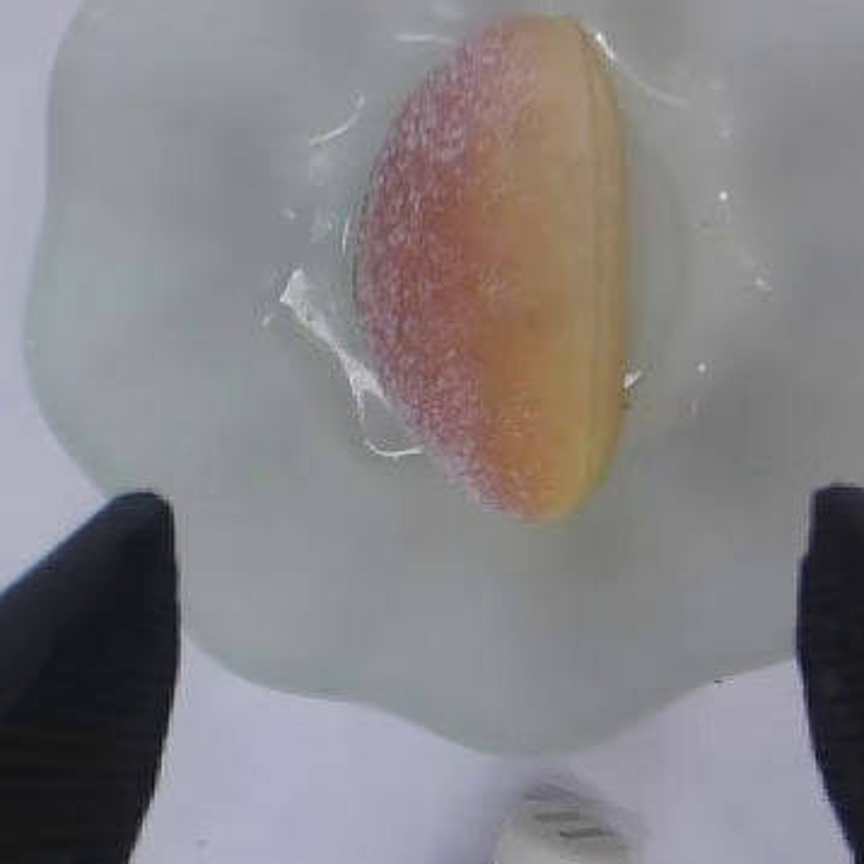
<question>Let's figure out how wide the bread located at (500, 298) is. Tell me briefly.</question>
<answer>The estimated width of the bread located at (500, 298) is 61 mm.</answer>
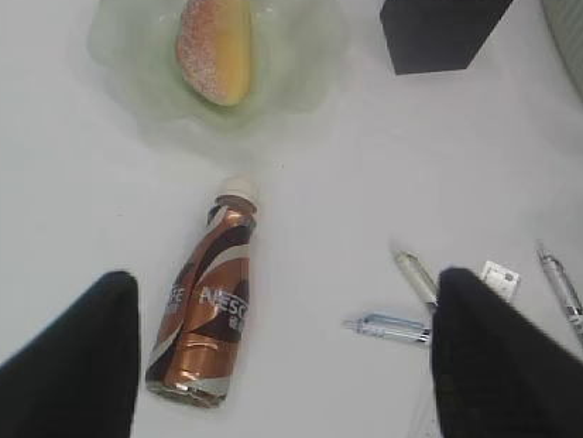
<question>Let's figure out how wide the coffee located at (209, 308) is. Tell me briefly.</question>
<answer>The estimated width of the coffee located at (209, 308) is 54 mm.</answer>
